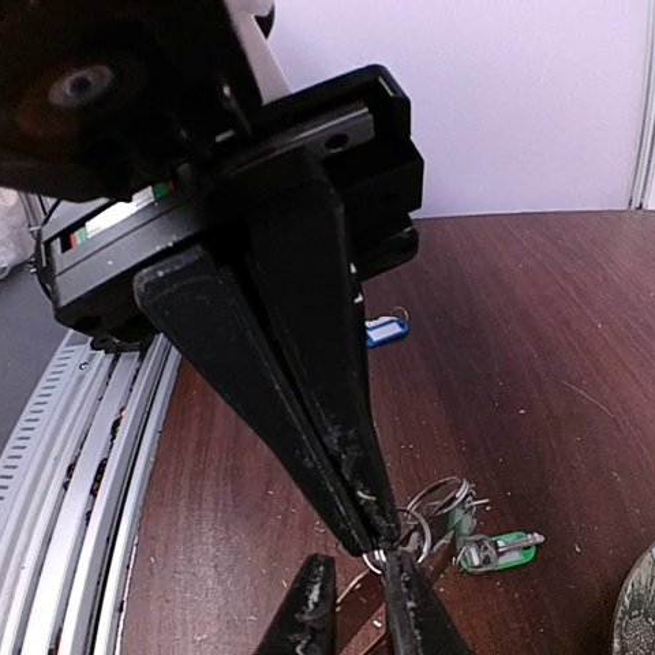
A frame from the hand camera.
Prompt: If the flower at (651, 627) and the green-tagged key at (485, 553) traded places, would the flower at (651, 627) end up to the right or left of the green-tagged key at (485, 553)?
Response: Left

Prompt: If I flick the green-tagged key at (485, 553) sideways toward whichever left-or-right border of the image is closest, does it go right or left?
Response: Right

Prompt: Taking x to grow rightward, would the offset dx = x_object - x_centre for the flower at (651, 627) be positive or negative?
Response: Positive

